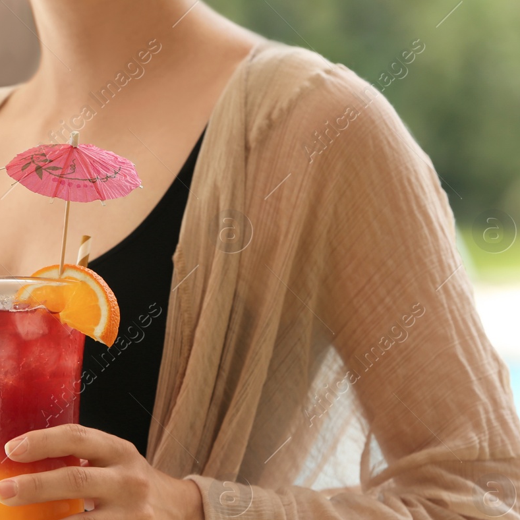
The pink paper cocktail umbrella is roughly 0.08 metres across.
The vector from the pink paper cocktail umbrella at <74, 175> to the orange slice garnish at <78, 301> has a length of 0.07 metres.
